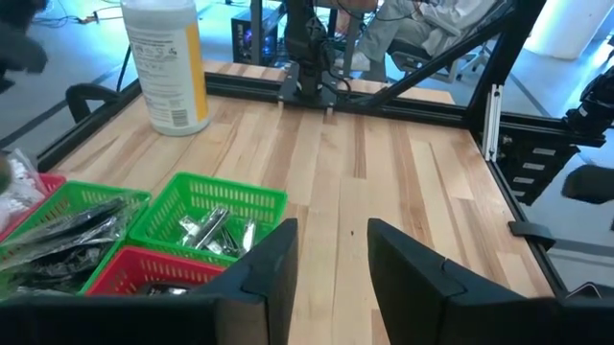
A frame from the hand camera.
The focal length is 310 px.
What's the approach distance from the fingertips to the red basket at (139, 266)?
a. 8 cm b. 81 cm c. 38 cm d. 17 cm
Answer:
d
For alignment with the red basket at (139, 266), how much vertical motion in the tool frame does the gripper need?
a. 15 cm down b. 15 cm up
Answer:
a
am i left of the red basket at (139, 266)
a. No b. Yes
Answer:
a
Do I correct left or right to get aligned with the green basket at (195, 193)?
a. left b. right
Answer:
a
